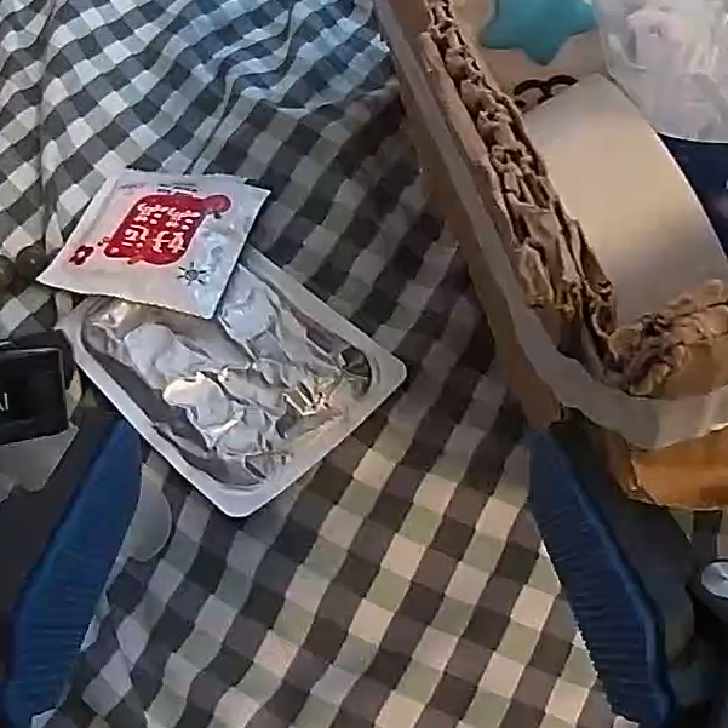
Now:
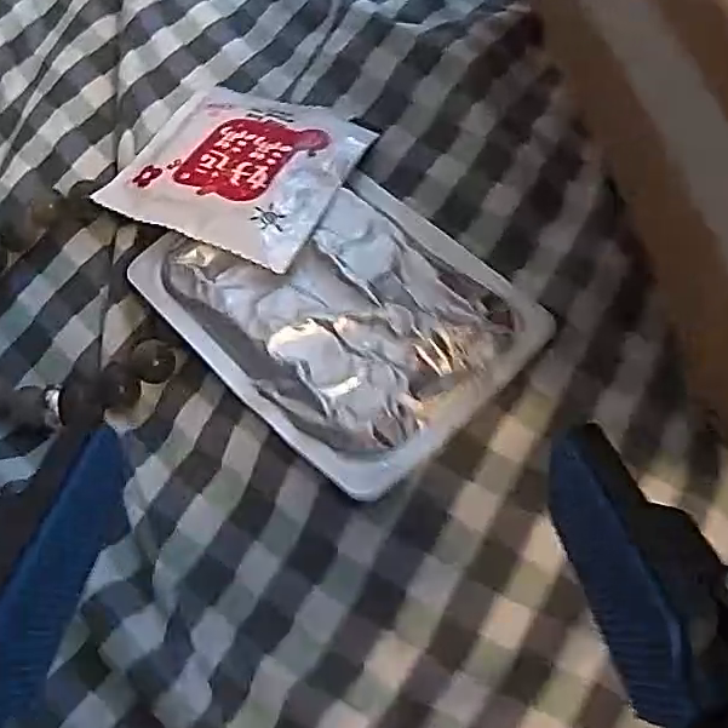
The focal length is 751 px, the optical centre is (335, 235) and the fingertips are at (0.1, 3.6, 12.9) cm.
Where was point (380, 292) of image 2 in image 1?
[256, 348]
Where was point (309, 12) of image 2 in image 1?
[206, 98]
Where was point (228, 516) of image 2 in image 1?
[141, 538]
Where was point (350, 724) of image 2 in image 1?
[243, 707]
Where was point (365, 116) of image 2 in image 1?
[260, 184]
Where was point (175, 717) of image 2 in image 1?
[100, 701]
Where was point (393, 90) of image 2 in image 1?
[274, 170]
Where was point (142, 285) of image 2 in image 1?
[70, 341]
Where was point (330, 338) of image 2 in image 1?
[214, 387]
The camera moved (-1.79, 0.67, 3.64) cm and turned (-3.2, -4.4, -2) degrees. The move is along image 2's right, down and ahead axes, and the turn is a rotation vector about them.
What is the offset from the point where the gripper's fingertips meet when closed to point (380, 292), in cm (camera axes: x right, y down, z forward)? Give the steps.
Match in image 1: (256, 348)
Lens distortion: small
Without the rotation = (256, 348) rotated by (3.2, 4.4, 2) degrees = (311, 303)
Shift in x = 311 - 380 = -69 px
Pixels from centre = 311 - 335 = -24 px
Depth = (focal length × move right - pixels from centre × move ahead) / shift = (751 × (-1.79) - (-24) × 3.64) / (-69) = (-1344.29 - (-87.36)) / (-69) = -1256.93 / (-69) = 18.2 cm
Right of the camera = (x - centre x) × depth / focal length = (380 - 335) × 18.2 / 751 = 1.1 cm
Down from the camera = (y - centre y) × depth / focal length = (292 - 235) × 18.2 / 751 = 1.4 cm
Offset = (right, down, depth) - fingertips = (1.1, 1.4, 18.2) - (0.1, 3.6, 12.9) = (1.0, -2.2, 5.3) cm
Between the fingers? no
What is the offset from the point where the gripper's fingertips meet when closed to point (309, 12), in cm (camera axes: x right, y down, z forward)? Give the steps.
Match in image 1: (206, 98)
Lens distortion: too large to triangulate
Depth ≈ 26.1 cm
Right of the camera ≈ -0.9 cm
Down from the camera ≈ -8.0 cm
Offset = (right, down, depth) - fingertips = (-0.9, -8.0, 26.1) - (0.1, 3.6, 12.9) = (-1.0, -11.6, 13.2) cm
Between the fingers? no
